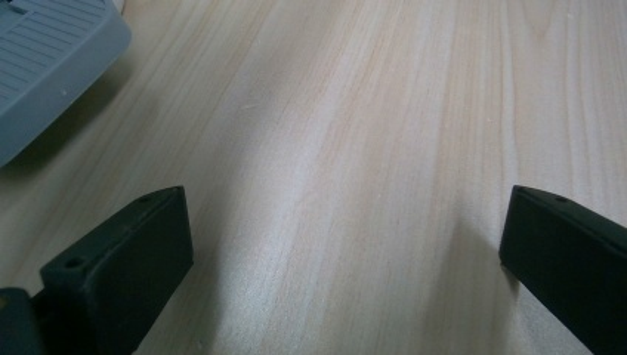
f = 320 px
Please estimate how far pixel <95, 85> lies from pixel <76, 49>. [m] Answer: 0.040 m.
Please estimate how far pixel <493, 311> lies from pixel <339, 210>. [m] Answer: 0.053 m.
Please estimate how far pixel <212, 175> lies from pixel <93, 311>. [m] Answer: 0.061 m.
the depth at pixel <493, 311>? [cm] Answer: 9.2 cm.
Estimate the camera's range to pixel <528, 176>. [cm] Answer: 11.1 cm.
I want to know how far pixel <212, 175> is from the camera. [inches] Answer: 4.4 in.
